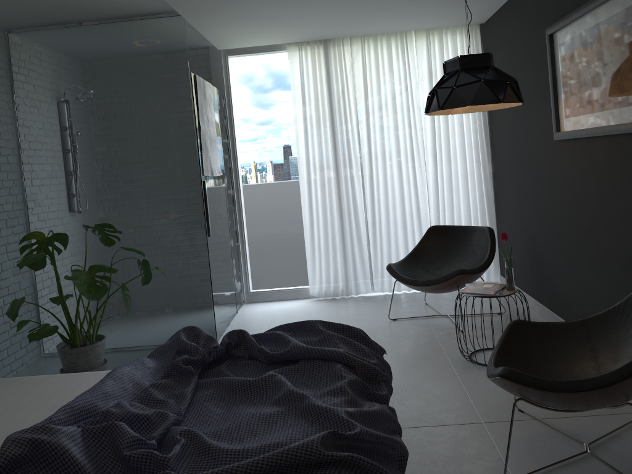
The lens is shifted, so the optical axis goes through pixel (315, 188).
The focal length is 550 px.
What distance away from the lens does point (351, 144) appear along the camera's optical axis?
5269mm

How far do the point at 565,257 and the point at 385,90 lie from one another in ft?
7.61

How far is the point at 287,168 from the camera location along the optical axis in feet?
17.7

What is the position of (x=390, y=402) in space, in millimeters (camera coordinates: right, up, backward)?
(402, -1158, -2946)

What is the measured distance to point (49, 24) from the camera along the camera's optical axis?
4.14 m

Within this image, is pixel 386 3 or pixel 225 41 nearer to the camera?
pixel 386 3

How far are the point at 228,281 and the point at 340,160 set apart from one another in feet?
5.16

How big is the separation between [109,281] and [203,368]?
4.22 ft

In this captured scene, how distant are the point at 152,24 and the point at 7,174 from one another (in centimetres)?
156

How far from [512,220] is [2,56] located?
4.31 meters

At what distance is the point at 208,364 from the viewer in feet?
7.38

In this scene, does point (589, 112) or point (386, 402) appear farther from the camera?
point (589, 112)

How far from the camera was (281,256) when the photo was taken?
17.9 ft

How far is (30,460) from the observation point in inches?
55.1

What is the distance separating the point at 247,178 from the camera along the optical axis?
17.8ft

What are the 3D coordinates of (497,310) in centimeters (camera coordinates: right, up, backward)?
(148, -100, -444)

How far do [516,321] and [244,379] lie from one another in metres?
1.44

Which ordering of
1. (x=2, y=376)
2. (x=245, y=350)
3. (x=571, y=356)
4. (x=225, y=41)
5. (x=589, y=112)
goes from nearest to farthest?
(x=245, y=350), (x=571, y=356), (x=589, y=112), (x=2, y=376), (x=225, y=41)

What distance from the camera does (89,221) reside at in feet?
13.9

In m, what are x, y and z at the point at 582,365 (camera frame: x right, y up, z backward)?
(1.20, -0.80, -2.45)

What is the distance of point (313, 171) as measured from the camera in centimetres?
527

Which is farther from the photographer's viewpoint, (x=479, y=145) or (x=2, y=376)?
(x=479, y=145)

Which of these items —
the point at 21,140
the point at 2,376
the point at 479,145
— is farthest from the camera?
the point at 479,145
